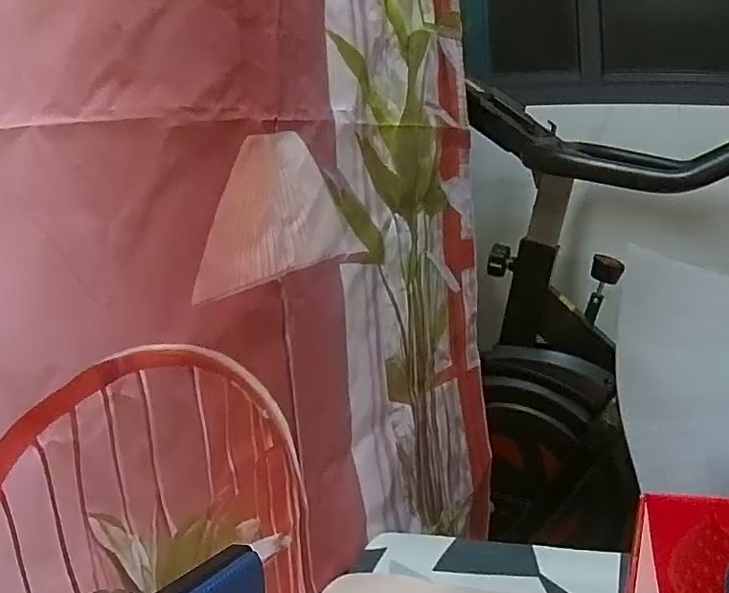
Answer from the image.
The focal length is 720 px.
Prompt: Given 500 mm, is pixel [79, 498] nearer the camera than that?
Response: Yes

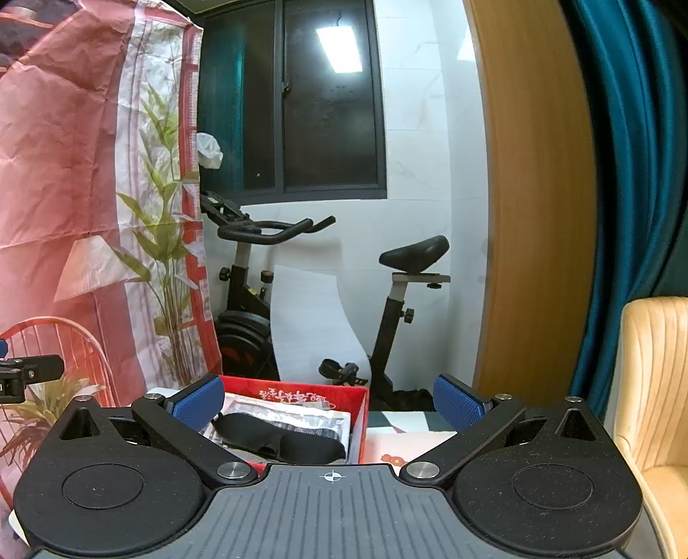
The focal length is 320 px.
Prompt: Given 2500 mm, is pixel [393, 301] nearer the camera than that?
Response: Yes

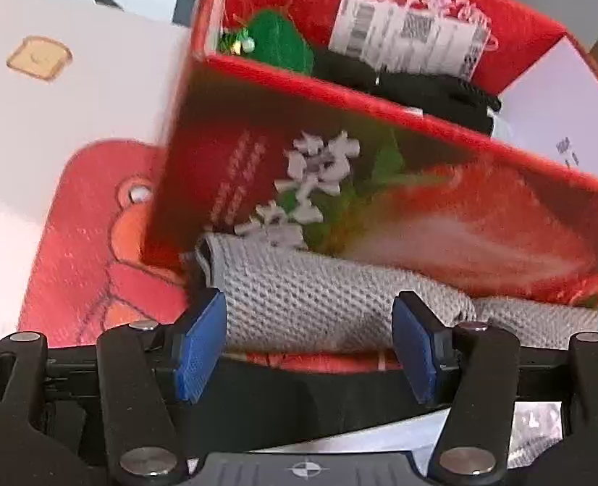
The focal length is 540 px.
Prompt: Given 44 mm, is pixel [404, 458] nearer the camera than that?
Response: No

